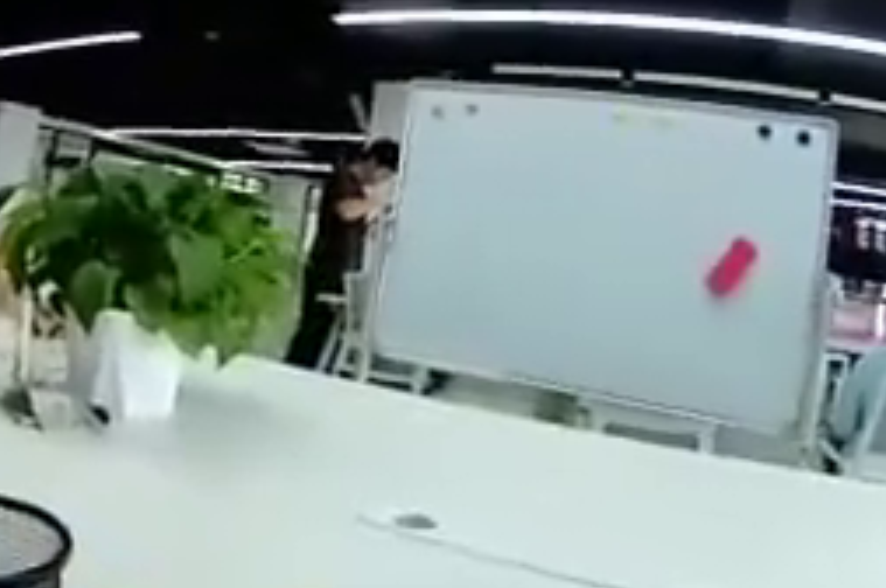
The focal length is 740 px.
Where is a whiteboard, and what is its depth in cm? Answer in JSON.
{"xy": [558, 232], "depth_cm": 141.8}
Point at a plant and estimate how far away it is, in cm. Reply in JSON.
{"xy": [169, 250], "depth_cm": 77.4}
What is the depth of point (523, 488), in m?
0.787
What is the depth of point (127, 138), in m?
5.491
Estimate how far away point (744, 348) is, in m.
1.228
